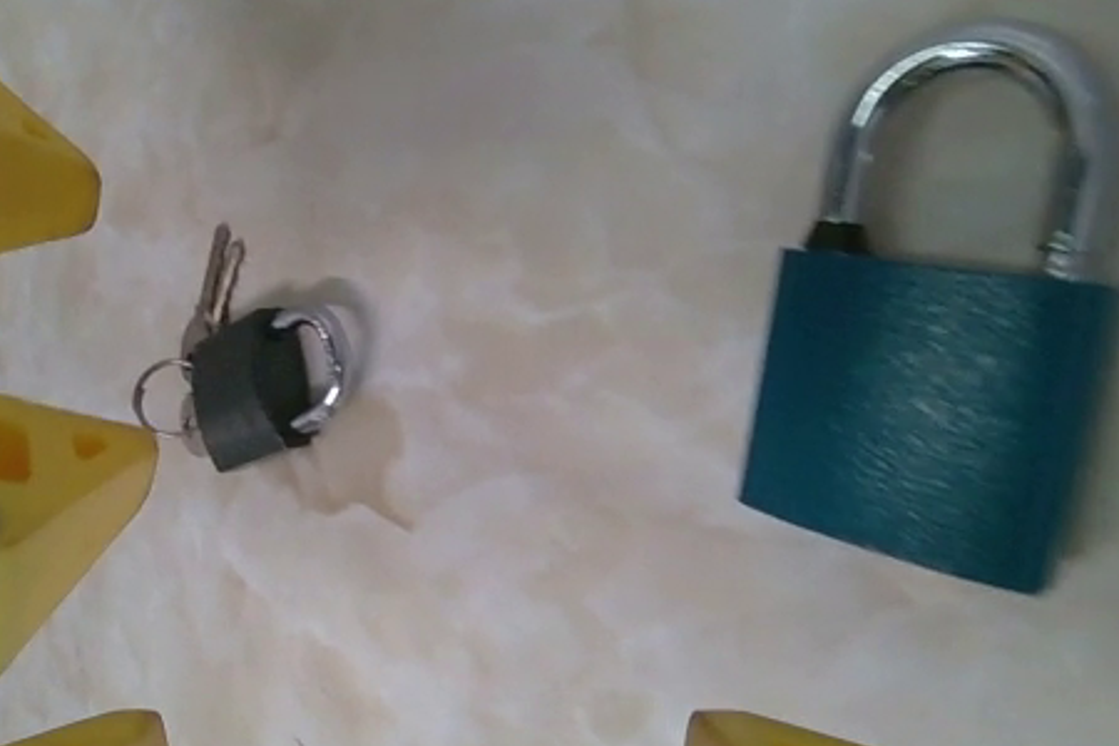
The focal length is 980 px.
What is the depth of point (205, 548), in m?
0.254
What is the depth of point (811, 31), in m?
0.133
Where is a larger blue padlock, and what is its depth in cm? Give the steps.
Location: (931, 406)
Edges: (889, 554), (1014, 24)
Span in the image = √((1014 - 889)² + (554 - 24)²) = 545 px
Physical span ≈ 6.3 cm
Depth = focal length × physical span / span in the image = 980 × 6.3 / 545 = 11.3 cm
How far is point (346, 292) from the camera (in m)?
0.207
